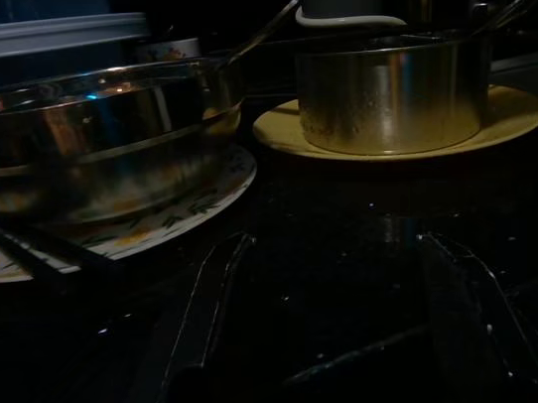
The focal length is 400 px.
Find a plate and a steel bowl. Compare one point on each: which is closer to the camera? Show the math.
Plate: at (517, 112), depth ≈ 27.9 cm
Steel bowl: at (374, 87), depth ≈ 25.0 cm
Depths: 25.0 < 27.9
Answer: steel bowl
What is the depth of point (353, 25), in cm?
52.4
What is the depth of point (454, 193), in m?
0.21
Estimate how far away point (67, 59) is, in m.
0.38
